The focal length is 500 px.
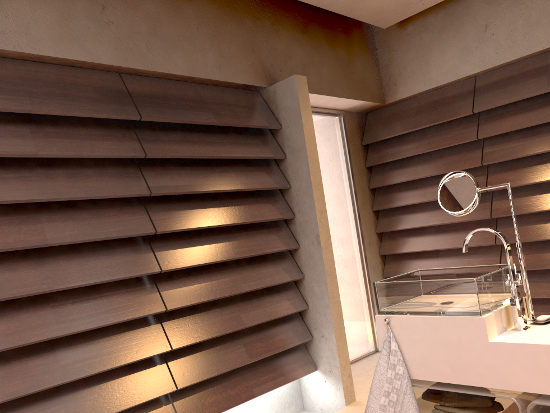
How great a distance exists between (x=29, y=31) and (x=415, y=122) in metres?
2.78

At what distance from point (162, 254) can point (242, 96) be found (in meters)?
1.18

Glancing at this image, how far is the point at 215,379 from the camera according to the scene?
2619mm

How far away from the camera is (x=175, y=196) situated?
104 inches

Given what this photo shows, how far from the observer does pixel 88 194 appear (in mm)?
2212

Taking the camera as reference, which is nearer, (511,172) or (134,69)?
(134,69)

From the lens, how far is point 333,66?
3729mm

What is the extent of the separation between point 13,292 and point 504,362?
1798 millimetres

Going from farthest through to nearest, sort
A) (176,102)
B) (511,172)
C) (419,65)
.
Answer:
(419,65)
(511,172)
(176,102)

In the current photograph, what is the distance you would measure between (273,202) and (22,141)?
1458 mm

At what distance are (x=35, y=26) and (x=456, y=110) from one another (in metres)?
2.81

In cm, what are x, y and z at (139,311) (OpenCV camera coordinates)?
(-63, 49, 231)

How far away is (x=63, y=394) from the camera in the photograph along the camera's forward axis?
2081 mm

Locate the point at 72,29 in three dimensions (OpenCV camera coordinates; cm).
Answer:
(-96, -84, 236)

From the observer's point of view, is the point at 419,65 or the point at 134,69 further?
the point at 419,65

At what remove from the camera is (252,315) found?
278 centimetres

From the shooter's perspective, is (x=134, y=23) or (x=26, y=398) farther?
(x=134, y=23)

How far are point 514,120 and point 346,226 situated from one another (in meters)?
1.43

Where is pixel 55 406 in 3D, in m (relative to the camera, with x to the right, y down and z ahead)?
(-0.90, 0.82, 2.04)

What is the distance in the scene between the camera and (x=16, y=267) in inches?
79.7

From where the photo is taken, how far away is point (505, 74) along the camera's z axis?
350 cm

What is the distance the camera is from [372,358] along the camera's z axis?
386 centimetres

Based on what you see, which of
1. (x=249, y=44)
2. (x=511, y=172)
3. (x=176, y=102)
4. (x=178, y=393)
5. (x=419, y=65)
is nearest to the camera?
(x=178, y=393)
